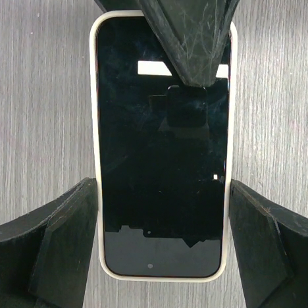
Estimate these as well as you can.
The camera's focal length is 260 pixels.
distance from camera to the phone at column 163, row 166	14 cm
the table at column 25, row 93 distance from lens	30 cm
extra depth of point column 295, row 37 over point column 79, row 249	13 cm
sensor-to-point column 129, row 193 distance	14 cm
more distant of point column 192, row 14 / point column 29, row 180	Point column 29, row 180
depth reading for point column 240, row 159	26 cm
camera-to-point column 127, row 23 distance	13 cm
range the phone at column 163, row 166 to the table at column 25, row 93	24 cm
